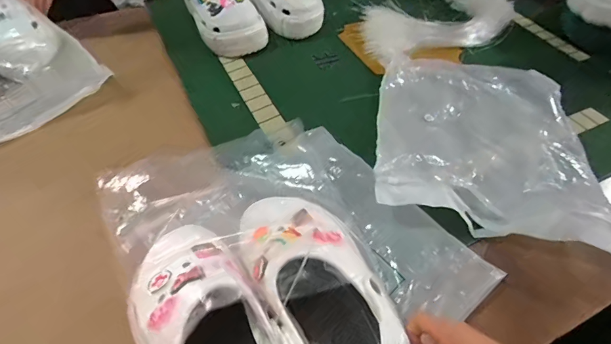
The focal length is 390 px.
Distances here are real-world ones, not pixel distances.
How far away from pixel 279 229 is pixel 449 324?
183mm

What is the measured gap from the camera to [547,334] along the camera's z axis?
418 mm

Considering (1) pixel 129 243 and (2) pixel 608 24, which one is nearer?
(1) pixel 129 243

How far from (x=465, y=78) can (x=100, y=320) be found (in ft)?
2.261

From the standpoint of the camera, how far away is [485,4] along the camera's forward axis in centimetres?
93.1

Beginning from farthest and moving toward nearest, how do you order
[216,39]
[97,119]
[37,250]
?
[216,39]
[97,119]
[37,250]

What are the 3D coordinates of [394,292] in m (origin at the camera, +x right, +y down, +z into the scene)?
(0.099, 0.133, 0.424)

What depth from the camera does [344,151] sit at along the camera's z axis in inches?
22.01

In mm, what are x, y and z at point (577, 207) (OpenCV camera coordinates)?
(334, 43, 451)

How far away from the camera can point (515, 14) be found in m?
0.890

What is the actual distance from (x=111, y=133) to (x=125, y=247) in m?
0.215

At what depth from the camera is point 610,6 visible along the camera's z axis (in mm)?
709

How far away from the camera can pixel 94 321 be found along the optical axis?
52.1 centimetres

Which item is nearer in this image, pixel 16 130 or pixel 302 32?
pixel 16 130

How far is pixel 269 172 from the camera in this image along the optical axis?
0.510m

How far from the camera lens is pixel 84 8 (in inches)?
39.56

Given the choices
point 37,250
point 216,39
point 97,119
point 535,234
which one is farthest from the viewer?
point 216,39

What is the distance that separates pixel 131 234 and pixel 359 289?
26.7cm

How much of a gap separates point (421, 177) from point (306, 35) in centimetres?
42.3

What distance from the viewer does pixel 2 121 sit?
0.604m

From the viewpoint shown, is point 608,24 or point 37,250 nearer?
point 37,250

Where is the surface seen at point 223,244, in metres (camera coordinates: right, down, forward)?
(-0.079, 0.071, 0.389)

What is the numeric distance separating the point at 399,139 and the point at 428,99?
0.427ft
